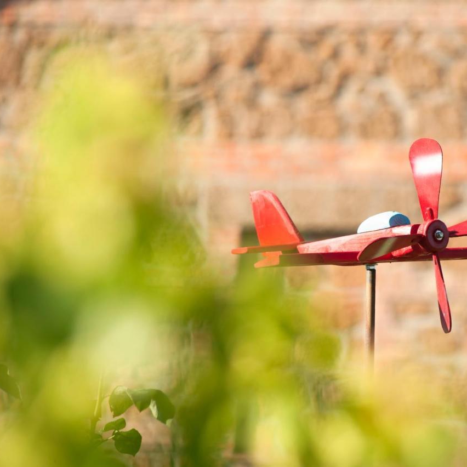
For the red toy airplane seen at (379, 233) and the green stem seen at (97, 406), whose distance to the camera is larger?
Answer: the red toy airplane
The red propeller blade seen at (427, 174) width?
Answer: roughly 5 cm
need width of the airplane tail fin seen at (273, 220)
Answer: roughly 6 cm
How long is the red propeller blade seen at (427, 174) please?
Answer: roughly 13 cm
